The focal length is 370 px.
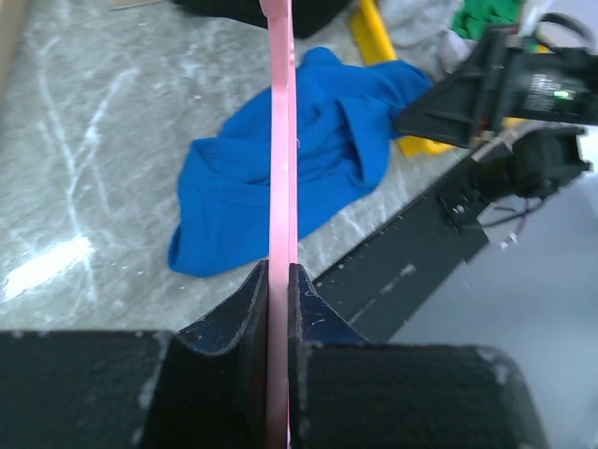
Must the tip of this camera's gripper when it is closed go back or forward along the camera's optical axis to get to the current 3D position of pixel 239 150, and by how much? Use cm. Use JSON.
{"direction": "forward", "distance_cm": 24.3}

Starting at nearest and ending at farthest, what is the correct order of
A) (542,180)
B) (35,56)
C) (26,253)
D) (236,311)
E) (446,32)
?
(236,311) < (26,253) < (35,56) < (542,180) < (446,32)

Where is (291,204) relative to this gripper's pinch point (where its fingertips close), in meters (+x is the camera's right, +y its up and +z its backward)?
(0.004, 0.026, 0.013)

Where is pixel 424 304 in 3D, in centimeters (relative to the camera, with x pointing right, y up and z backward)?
(17.5, -10.7, -50.2)

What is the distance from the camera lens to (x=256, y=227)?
0.39 m

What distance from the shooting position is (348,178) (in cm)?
45.2

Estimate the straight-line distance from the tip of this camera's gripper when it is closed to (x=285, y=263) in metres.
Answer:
0.03

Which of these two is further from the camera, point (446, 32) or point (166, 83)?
point (446, 32)

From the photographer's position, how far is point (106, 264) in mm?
354

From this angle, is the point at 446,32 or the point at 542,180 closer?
the point at 542,180

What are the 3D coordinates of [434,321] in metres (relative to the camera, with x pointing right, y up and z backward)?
(0.189, -0.131, -0.504)

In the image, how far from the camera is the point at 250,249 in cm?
38.9

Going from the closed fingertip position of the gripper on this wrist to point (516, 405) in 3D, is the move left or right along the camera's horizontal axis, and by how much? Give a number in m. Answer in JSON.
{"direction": "right", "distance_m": 0.025}

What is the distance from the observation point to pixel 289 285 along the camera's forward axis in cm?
11.4

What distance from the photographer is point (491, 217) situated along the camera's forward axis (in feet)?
1.91

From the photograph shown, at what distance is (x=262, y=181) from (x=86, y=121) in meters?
0.19

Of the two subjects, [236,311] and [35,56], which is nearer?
[236,311]

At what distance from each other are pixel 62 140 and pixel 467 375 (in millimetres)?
421

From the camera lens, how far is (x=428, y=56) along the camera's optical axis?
20.23 inches

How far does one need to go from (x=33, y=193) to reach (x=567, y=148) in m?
0.60

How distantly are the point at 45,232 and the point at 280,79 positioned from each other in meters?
0.31

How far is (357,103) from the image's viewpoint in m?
0.43

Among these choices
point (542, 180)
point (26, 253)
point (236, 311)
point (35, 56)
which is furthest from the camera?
point (542, 180)

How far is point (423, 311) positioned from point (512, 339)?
0.598 feet

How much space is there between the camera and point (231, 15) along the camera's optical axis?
0.46m

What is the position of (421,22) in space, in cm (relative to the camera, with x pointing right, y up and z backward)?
(16.9, 27.7, -49.3)

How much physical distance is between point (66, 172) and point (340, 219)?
0.31 metres
